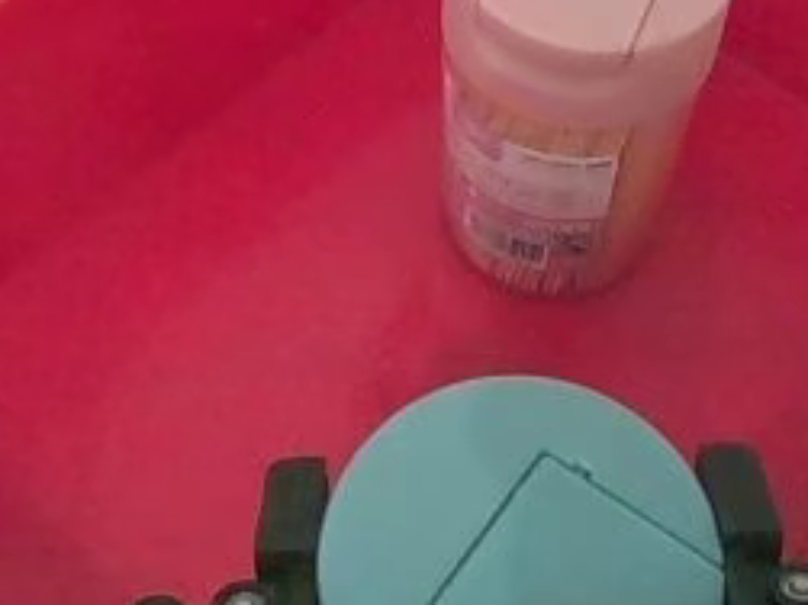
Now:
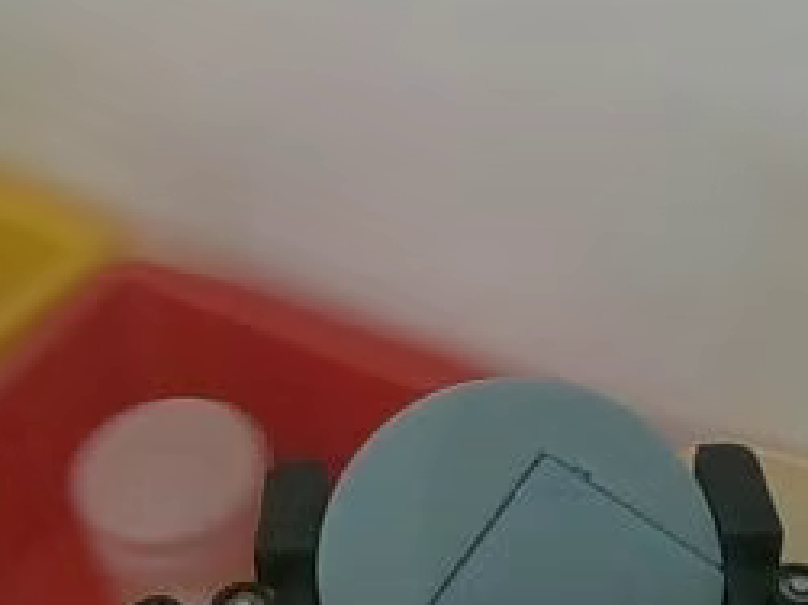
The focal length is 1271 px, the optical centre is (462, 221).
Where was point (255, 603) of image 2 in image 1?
on the gripper
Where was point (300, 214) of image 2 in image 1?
out of view
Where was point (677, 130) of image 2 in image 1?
out of view
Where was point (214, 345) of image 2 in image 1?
out of view
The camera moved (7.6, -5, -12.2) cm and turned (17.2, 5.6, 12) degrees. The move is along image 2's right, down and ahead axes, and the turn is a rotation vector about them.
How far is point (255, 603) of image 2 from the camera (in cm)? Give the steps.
In image 1: it moves with the camera, so can't triangulate
Depth ~ 14.3 cm
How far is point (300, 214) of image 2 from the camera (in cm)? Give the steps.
In image 1: out of view, so can't triangulate
Depth ~ 42.2 cm
